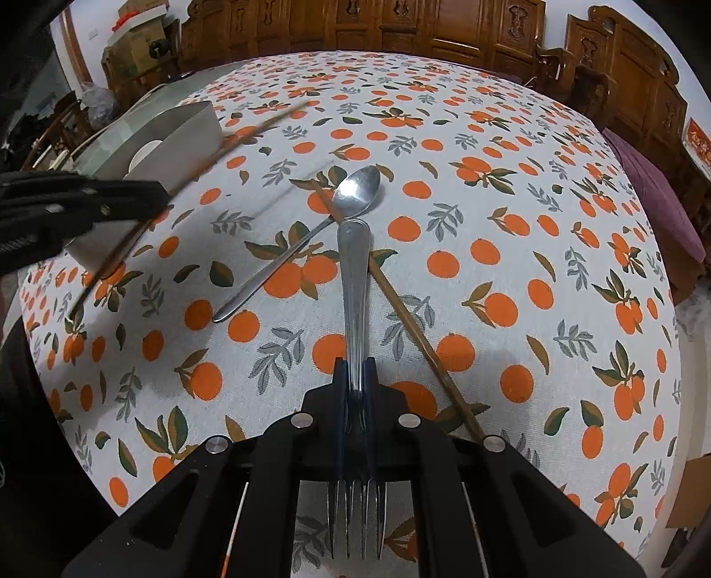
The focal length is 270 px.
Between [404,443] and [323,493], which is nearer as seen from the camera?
[404,443]

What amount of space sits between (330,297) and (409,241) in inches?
2.38

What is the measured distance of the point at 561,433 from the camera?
0.341 feet

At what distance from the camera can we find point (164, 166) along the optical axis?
0.599 ft

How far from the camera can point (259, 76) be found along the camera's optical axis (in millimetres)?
387

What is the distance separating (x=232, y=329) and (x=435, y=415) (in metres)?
0.12

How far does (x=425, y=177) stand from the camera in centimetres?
19.3

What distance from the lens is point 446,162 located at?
20.3 centimetres

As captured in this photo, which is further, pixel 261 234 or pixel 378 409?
pixel 261 234

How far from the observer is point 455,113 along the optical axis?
0.25 meters

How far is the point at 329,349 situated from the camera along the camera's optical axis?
0.444 ft

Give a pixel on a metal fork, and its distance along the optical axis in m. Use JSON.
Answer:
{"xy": [354, 284], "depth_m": 0.146}

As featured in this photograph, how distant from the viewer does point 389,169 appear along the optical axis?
0.20 metres

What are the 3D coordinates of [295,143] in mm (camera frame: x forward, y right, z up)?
(227, -55, 150)

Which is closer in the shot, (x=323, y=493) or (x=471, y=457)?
(x=471, y=457)

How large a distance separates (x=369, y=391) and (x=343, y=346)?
0.137 ft

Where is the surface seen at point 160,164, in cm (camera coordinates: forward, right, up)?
(17.6, -17.2, 12.1)

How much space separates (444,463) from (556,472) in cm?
10.4

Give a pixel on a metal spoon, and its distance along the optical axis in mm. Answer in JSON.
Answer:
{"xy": [310, 235], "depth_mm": 170}
